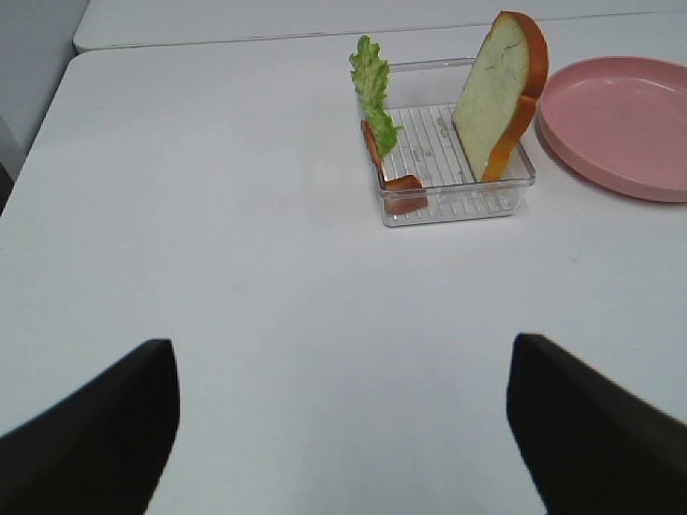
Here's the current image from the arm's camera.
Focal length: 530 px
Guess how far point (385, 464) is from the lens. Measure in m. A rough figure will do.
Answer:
0.34 meters.
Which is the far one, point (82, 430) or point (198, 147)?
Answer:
Point (198, 147).
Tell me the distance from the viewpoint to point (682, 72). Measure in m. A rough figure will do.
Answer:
0.57 meters.
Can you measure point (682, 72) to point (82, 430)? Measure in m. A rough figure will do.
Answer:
0.67 meters.
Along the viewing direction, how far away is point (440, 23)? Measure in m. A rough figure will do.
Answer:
0.70 meters.
